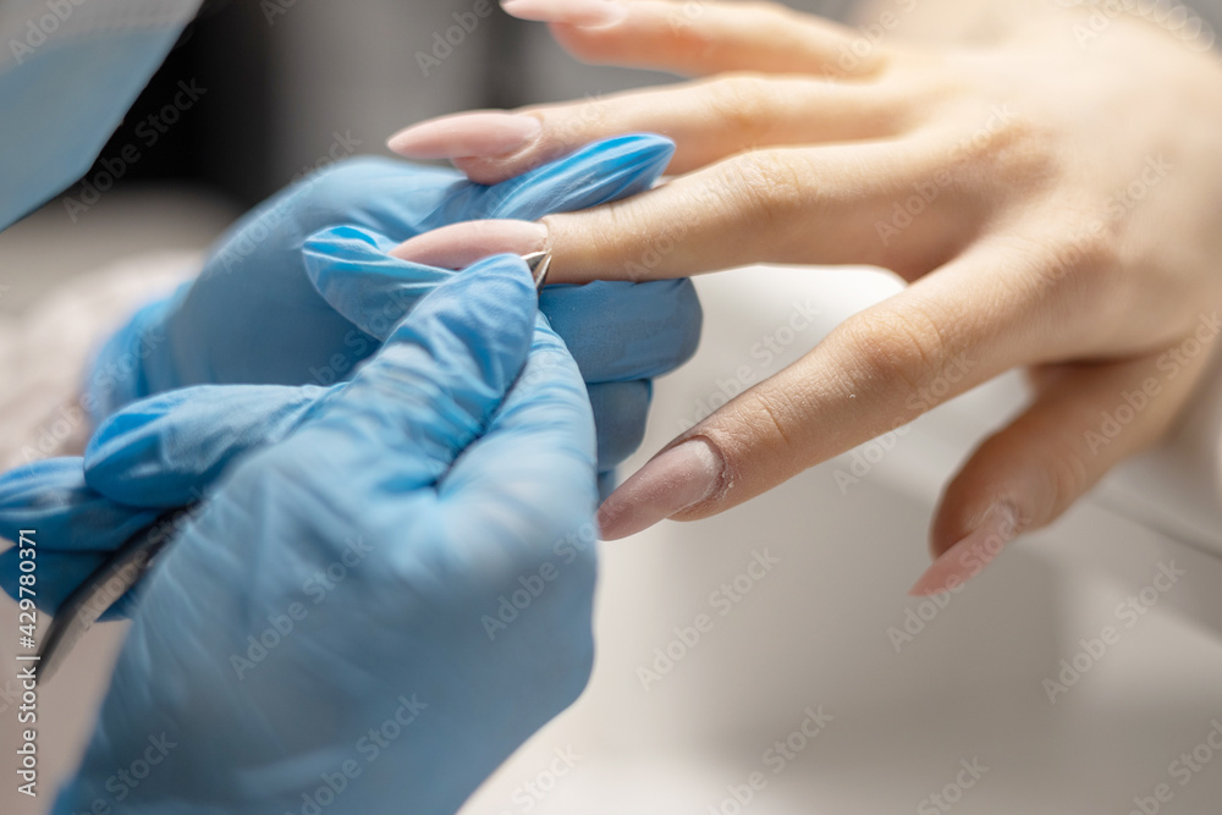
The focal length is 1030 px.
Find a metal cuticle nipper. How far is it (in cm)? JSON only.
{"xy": [141, 561], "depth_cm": 15.6}
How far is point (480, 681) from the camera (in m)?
0.12
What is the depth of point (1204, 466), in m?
0.22
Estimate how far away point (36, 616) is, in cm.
16.1
